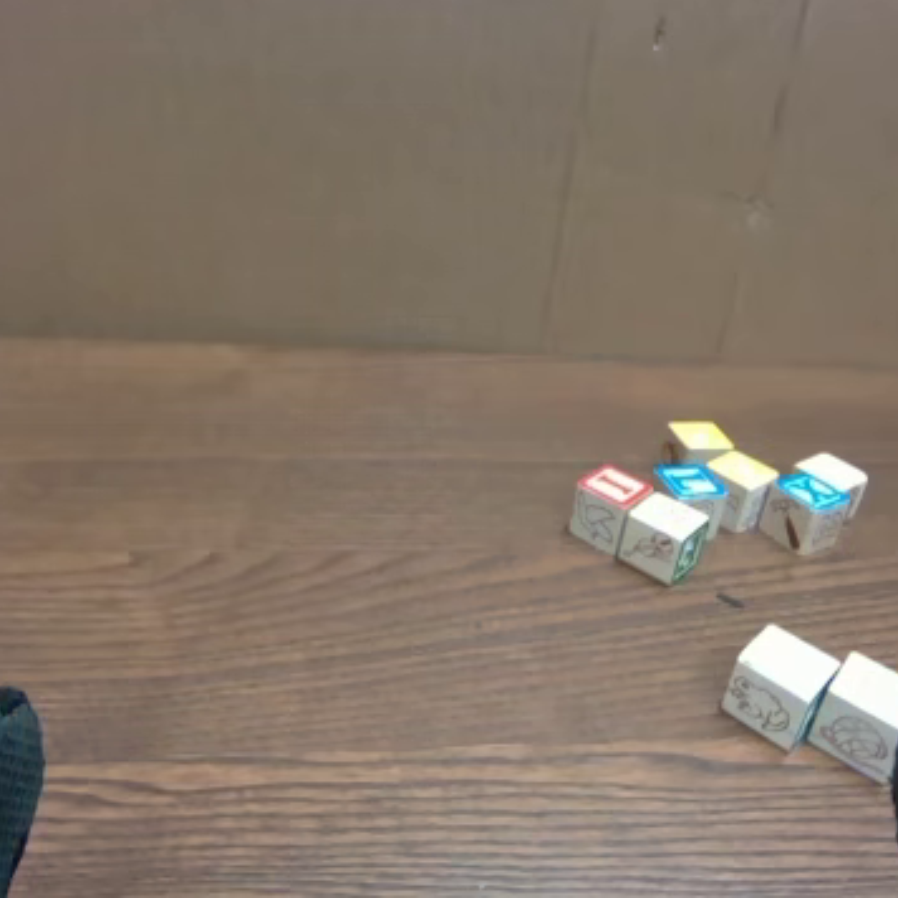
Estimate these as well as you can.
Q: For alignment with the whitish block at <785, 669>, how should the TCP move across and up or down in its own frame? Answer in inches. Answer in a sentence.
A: In the gripper's frame, pointing the fingers straight at the whitish block at <785, 669> calls for a shift of 5.0 in to the right and 5.6 in down.
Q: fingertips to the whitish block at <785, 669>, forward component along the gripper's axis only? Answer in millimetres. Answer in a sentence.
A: Moving straight along its axis, the tool tip reaches the level of the whitish block at <785, 669> after 174 mm.
